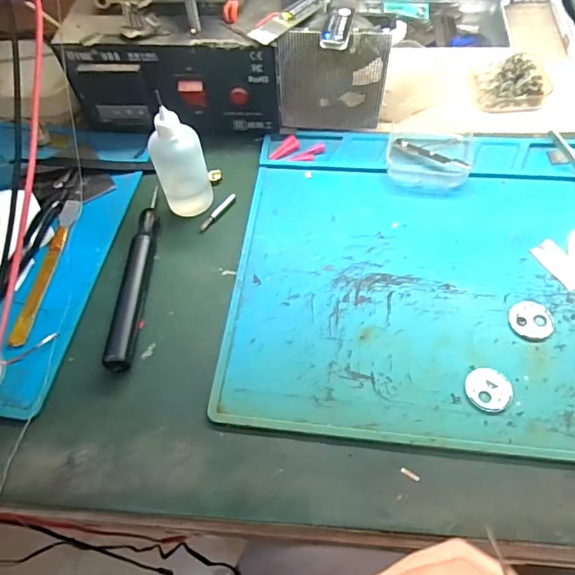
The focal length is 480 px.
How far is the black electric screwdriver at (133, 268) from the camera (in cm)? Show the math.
Edge pixels: (158, 188), (112, 371)
Real size parallel to the image plane ~ 13.0 cm
Size in pixels = sqrt((158 - 112)**2 + (371 - 188)**2) = 189 px
Depth = focal length * real size / size in pixels = 480 * 13.0 / 189 = 33.0 cm
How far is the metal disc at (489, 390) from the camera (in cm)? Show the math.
Edge pixels: (464, 389), (513, 389)
Real size parallel to the image plane ~ 2.9 cm
Size in pixels = 513 - 464 = 49 px
Depth = focal length * real size / size in pixels = 480 * 2.9 / 49 = 28.4 cm
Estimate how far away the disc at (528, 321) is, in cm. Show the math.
Edge pixels: (508, 322), (553, 322)
Real size parallel to the image plane ~ 2.9 cm
Size in pixels = 553 - 508 = 45 px
Depth = focal length * real size / size in pixels = 480 * 2.9 / 45 = 30.9 cm
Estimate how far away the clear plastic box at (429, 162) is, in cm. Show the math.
Edge pixels: (386, 159), (471, 165)
Real size parallel to the image plane ~ 6.6 cm
Size in pixels = sqrt((471 - 386)**2 + (165 - 159)**2) = 85 px
Depth = focal length * real size / size in pixels = 480 * 6.6 / 85 = 37.3 cm
